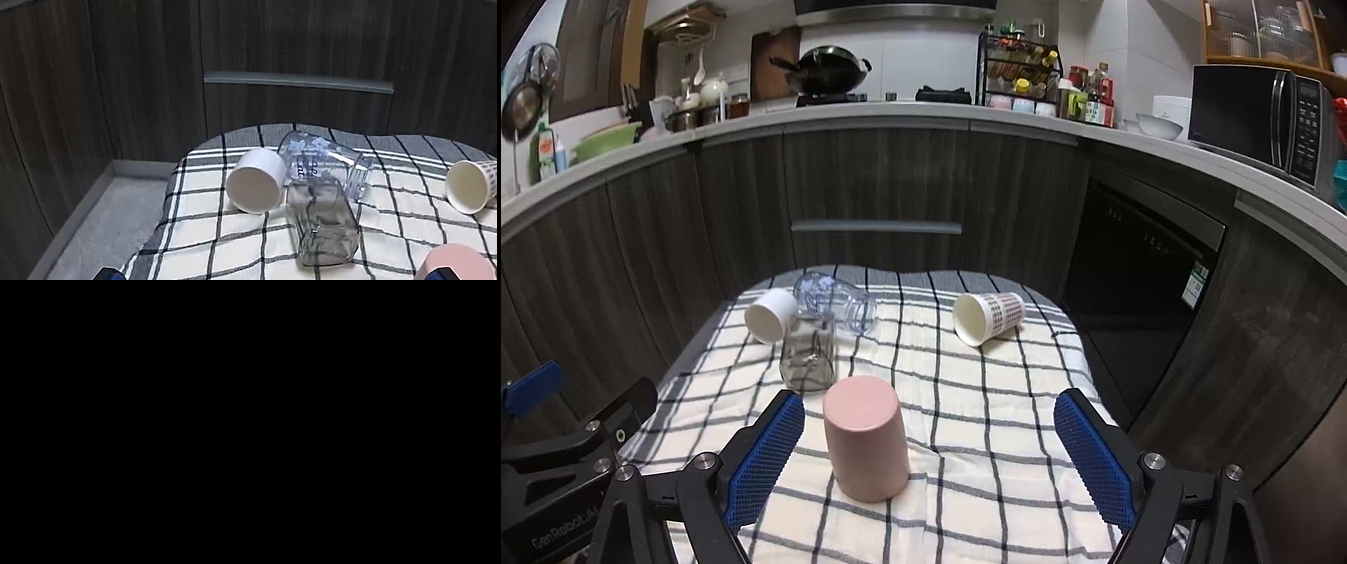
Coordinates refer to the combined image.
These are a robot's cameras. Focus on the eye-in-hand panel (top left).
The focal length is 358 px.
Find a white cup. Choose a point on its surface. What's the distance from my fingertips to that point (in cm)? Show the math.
Where the fingertips would meet: pixel (274, 262), depth ≈ 13.1 cm
White cup: pixel (256, 179), depth ≈ 43.1 cm
Forward = object depth − fingertip depth = 43.1 − 13.1 = 30.0 cm
Right of the fingertips ≈ -2.3 cm
Down from the fingertips ≈ -2.2 cm
Total distance = √(forward² + right² + down²) = √(30.0² + (-2.3)² + (-2.2)²) = 30.2 cm
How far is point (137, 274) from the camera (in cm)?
36.2
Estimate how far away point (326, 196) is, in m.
0.406
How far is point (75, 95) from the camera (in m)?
0.995
